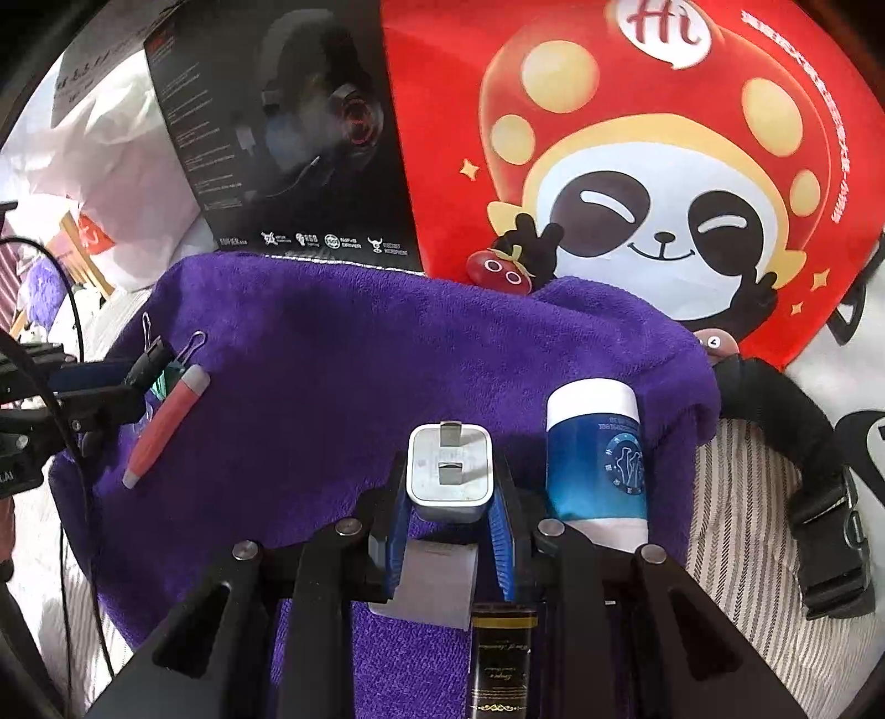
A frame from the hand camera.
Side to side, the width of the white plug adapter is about 1.0 inches.
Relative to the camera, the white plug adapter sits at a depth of 3.8 inches.
